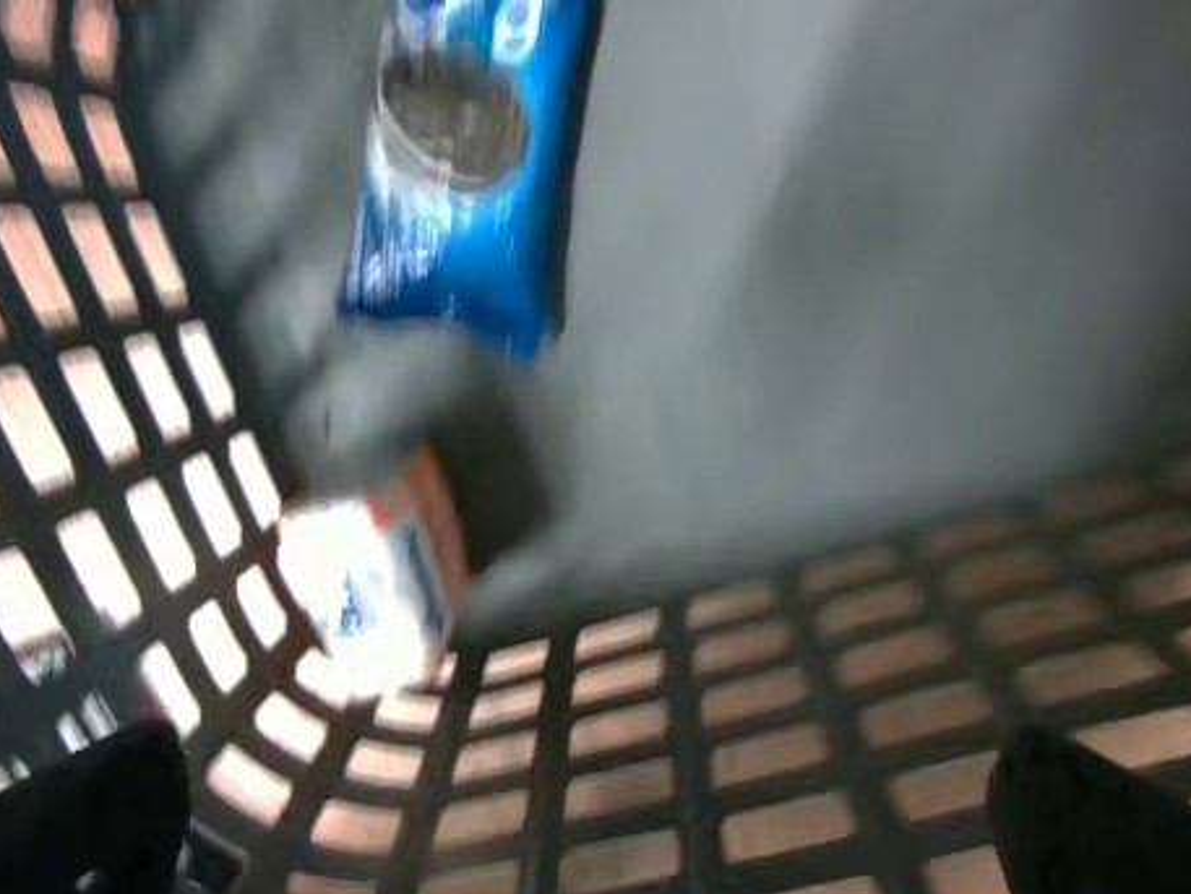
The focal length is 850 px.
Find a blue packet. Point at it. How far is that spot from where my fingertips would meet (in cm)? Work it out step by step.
Where the fingertips would meet: pixel (573, 769), depth ≈ 9.5 cm
Blue packet: pixel (480, 56), depth ≈ 22.1 cm
Forward = object depth - fingertip depth = 22.1 - 9.5 = 12.6 cm
Right of the fingertips ≈ -2.6 cm
Down from the fingertips ≈ -14.3 cm
Distance = √(forward² + right² + down²) = √(12.6² + (-2.6)² + (-14.3)²) = 19.2 cm
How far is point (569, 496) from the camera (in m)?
0.276
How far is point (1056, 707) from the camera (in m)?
0.177
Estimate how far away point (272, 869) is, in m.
0.191
